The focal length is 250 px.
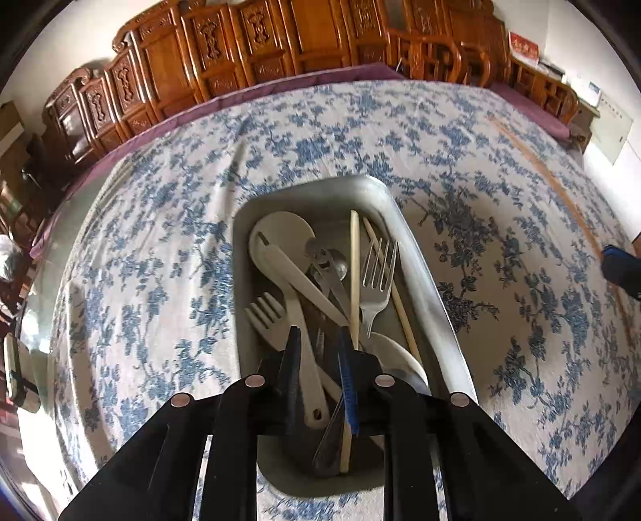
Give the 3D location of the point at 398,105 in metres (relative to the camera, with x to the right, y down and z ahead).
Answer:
(0.145, -0.310, 0.363)

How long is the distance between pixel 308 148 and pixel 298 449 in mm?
335

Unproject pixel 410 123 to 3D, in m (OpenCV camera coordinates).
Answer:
(0.144, -0.239, 0.324)

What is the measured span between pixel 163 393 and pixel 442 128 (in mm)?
501

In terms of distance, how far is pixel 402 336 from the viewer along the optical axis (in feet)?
0.57

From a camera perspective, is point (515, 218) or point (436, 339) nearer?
point (436, 339)

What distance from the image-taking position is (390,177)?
0.853 feet

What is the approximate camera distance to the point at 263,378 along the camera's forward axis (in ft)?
0.25

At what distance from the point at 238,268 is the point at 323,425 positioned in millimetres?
122

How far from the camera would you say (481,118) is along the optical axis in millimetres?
338

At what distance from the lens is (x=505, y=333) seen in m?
0.16

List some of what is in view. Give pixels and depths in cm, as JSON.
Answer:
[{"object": "grey bin", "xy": [425, 289], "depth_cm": 14.6}, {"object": "pale chopstick", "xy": [353, 273], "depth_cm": 17.6}, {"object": "white ladle", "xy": [281, 241], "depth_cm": 20.0}]

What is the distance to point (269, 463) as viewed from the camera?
109mm

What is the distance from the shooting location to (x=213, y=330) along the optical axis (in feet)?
0.64

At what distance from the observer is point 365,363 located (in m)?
0.09

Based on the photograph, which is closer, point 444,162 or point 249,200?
point 249,200

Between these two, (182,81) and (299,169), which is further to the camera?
(182,81)

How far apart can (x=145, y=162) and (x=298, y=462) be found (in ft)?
1.85
